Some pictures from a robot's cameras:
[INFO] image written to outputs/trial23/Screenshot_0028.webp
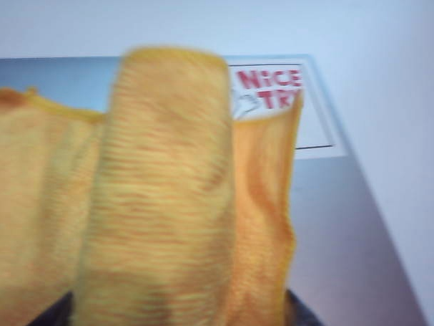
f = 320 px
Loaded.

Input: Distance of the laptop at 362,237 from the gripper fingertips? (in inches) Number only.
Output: 5.3
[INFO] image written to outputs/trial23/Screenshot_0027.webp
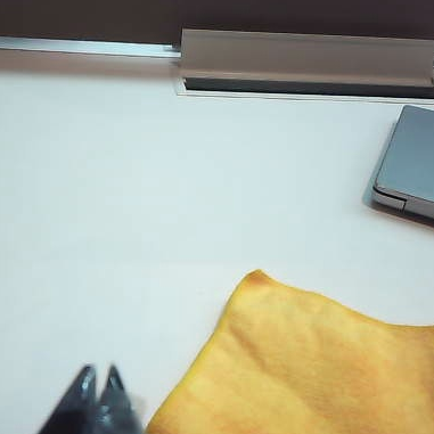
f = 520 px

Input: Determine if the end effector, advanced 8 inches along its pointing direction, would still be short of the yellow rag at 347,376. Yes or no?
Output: No.
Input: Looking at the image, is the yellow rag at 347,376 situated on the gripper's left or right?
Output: right
